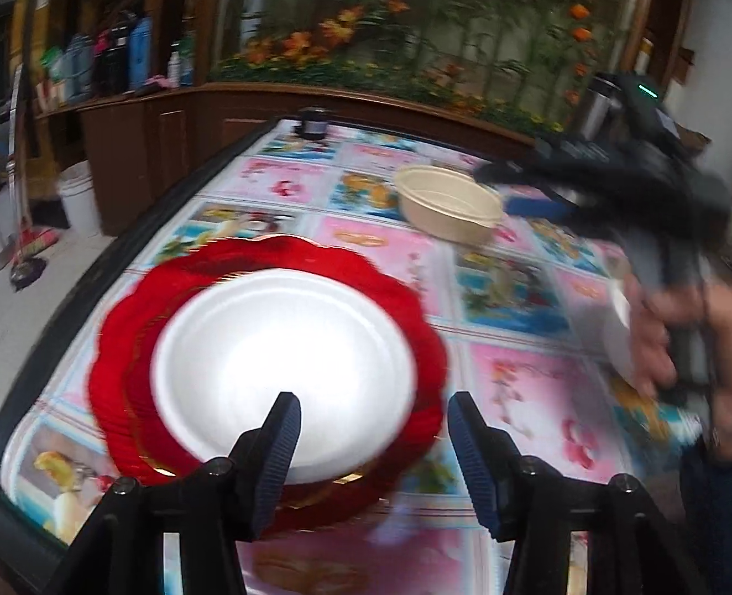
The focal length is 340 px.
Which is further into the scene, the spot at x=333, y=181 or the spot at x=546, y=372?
spot at x=333, y=181
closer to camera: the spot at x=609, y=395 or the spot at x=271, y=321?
spot at x=271, y=321
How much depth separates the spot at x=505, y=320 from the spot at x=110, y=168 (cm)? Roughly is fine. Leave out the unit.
88
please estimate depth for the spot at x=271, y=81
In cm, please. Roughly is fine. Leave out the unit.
115
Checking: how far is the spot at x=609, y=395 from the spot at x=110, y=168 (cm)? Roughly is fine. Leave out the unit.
184
